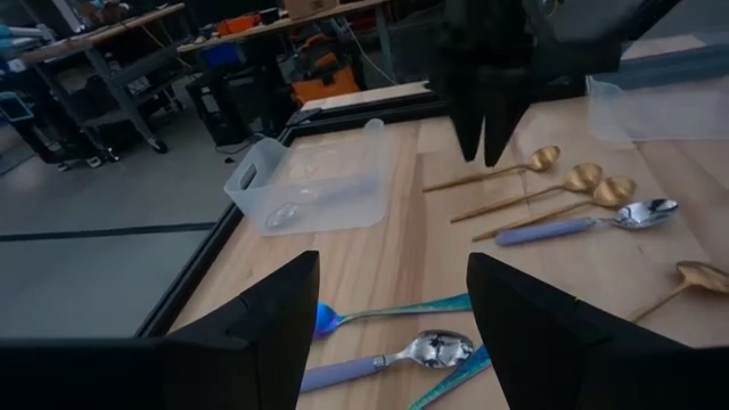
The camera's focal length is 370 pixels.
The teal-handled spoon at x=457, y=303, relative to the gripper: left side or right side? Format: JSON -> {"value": "right"}
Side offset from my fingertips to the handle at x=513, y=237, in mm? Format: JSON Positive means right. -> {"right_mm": 140}
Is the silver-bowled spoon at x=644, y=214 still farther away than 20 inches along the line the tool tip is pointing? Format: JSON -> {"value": false}
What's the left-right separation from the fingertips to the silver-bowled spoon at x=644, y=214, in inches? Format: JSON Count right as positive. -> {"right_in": 10.0}
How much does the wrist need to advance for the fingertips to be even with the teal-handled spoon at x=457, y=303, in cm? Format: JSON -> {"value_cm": 19.1}
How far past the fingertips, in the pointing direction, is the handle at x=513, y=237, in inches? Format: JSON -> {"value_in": 9.9}
